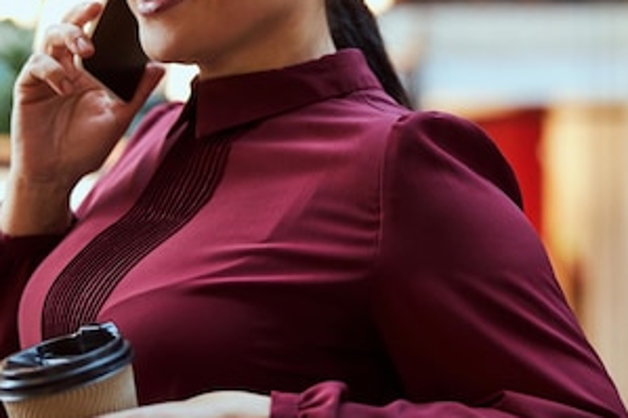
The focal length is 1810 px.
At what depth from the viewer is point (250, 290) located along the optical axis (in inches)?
56.6

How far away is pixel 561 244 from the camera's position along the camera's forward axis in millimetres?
12905

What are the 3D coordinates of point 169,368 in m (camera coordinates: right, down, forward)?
(-0.12, 0.13, 1.45)

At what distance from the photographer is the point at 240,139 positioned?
5.21ft

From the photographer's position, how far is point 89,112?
1.83 metres

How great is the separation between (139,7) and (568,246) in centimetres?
1144

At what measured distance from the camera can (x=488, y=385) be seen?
138 cm

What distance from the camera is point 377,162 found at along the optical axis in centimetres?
143

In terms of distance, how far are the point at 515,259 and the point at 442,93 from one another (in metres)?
9.70

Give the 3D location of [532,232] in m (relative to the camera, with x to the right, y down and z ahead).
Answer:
(0.18, 0.02, 1.46)

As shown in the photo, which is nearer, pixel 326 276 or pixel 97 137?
pixel 326 276

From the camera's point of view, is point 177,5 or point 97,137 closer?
point 177,5

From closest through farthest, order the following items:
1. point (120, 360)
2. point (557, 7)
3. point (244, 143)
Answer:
point (120, 360) → point (244, 143) → point (557, 7)

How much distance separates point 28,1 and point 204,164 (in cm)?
671

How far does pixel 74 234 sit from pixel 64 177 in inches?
4.2

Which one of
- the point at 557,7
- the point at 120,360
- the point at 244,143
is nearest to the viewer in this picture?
the point at 120,360

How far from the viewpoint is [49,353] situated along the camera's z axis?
4.48 feet

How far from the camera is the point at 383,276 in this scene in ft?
4.58

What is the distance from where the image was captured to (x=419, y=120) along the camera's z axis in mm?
1445

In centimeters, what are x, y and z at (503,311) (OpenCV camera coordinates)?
(14, 8, 138)

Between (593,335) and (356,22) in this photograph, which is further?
(593,335)

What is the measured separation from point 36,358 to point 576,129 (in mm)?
11590

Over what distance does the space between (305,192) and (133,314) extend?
171 millimetres
